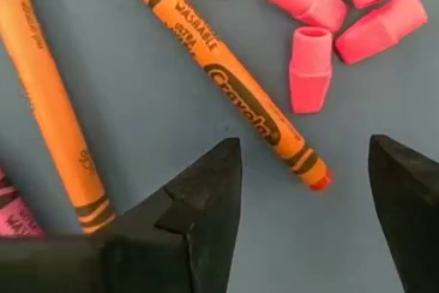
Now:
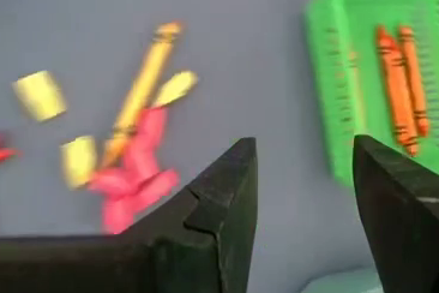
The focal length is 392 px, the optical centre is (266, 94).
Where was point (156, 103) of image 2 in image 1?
out of view
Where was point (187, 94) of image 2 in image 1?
out of view
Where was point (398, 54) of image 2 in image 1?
out of view
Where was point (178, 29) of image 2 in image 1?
out of view
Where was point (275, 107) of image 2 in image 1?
out of view
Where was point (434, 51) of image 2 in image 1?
out of view
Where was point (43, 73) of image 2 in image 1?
out of view
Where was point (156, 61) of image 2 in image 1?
out of view
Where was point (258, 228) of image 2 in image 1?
out of view
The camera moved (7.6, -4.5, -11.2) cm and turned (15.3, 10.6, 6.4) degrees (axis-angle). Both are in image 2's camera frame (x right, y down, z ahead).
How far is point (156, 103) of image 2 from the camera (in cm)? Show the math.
Same point in image 1: out of view, so can't triangulate
Depth: about 23.2 cm
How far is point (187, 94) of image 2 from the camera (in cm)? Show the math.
Same point in image 1: out of view, so can't triangulate
Depth: about 24.5 cm
